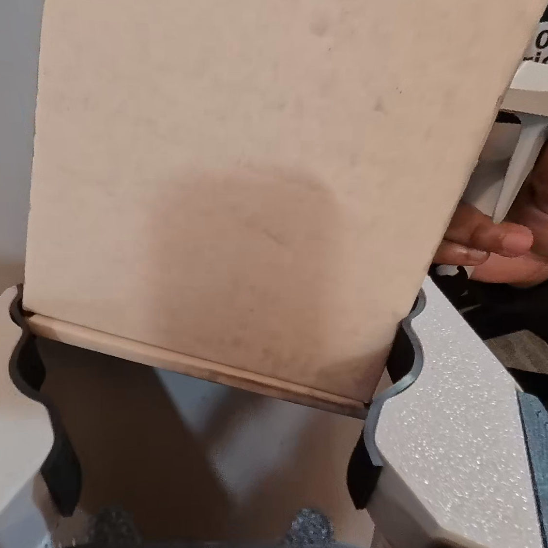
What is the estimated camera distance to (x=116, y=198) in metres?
0.093

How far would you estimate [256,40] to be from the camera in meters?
0.087

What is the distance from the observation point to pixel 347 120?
0.303 feet

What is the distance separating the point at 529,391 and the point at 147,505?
0.334 meters

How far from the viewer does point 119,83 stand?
8.7 cm

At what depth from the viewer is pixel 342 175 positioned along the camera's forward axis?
9.5 centimetres

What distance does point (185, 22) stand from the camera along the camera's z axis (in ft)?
0.278

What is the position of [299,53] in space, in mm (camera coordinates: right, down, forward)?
(4, -45, 88)

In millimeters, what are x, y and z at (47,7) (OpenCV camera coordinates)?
(-50, -57, 83)

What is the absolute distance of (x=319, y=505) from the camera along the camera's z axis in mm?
190

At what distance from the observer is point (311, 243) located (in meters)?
0.099

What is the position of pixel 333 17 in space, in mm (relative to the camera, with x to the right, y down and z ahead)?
(10, -51, 87)

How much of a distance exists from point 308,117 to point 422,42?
2.6 cm

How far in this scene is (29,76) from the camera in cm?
16.5
